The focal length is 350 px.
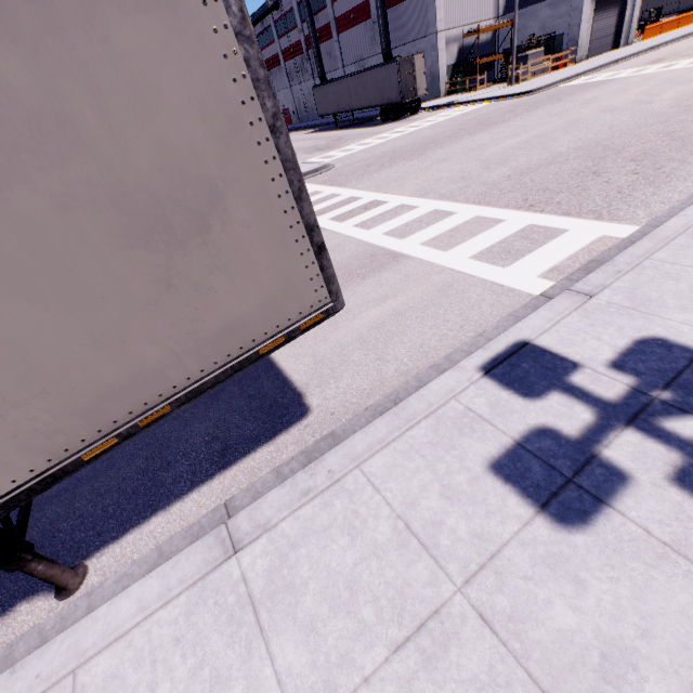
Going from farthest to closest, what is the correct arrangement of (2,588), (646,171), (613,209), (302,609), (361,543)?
(646,171)
(613,209)
(2,588)
(361,543)
(302,609)

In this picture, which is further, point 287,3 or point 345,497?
point 287,3

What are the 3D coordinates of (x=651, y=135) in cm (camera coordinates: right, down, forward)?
(899, -621, 1022)

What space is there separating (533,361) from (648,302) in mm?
1742

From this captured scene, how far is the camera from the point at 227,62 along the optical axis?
83.7 inches

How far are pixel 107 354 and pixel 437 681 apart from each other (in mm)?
2948

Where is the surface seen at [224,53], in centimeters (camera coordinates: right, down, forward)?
(-74, -177, 210)

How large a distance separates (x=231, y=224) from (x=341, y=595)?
9.14 feet

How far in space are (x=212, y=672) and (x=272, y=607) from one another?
49 centimetres

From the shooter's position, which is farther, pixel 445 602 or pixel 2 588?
pixel 2 588

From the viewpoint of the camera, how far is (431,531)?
8.82 feet

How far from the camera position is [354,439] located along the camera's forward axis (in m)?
3.53

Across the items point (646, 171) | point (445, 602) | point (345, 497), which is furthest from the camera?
point (646, 171)

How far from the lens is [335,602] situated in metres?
2.46

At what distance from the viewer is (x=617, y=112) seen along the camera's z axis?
44.6ft

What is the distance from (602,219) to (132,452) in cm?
895

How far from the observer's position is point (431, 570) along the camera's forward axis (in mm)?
2482

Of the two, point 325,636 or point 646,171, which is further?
point 646,171

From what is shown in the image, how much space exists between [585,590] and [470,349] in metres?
2.78

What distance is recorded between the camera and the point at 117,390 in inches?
101

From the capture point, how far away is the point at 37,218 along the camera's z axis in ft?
6.43

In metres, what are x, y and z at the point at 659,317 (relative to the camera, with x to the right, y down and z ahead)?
(3.57, -0.33, 3.94)

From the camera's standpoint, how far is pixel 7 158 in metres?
1.81
